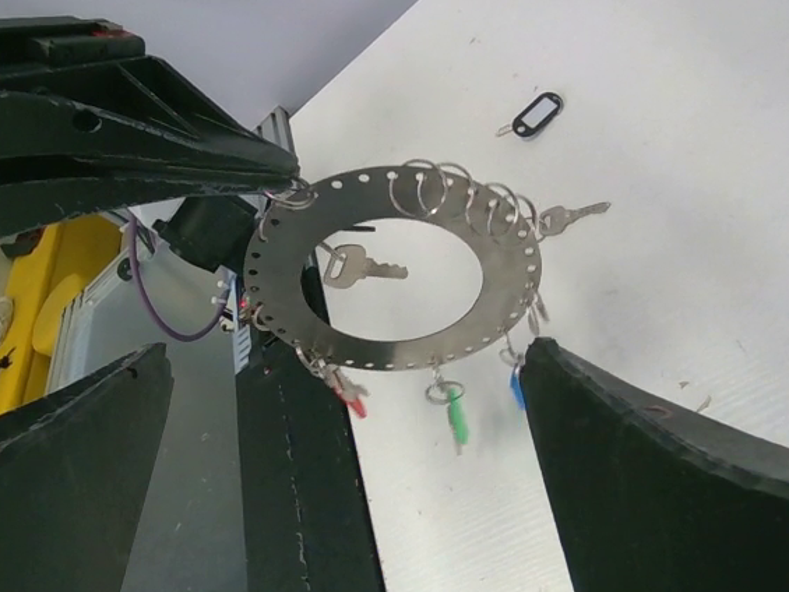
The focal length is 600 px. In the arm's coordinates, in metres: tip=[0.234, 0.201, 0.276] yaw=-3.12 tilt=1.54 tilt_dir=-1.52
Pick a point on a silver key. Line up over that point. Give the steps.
Silver key: pixel (557, 217)
Where the gripper would land: (680, 549)
Offset right in the image: about -0.014 m
Offset up in the image: about 0.239 m
Image right, in the arm's axes = (cos(yaw), sin(yaw)) = (cos(-3.12), sin(-3.12)) = (-1.000, -0.022)
Image up, in the arm's axes = (-sin(yaw), cos(yaw)) = (0.022, -1.000)
Move = offset right * image right + offset up * image up = -0.014 * (-1.000, -0.022) + 0.239 * (0.022, -1.000) = (0.019, -0.239) m
Target = tip + move = (0.234, 0.201) + (0.019, -0.239) = (0.253, -0.038) m
Length of the move = sqrt(0.019^2 + (-0.239)^2) = 0.240 m
Lined up already (within 0.02 m)? 0.240 >= 0.02, so no
